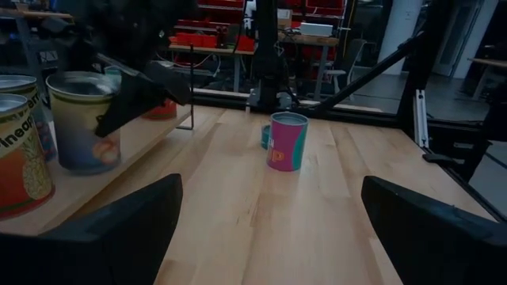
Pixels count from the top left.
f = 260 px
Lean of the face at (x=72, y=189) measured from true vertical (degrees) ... 89°
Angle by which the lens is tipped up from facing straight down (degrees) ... 64°
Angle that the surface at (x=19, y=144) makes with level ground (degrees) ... 89°
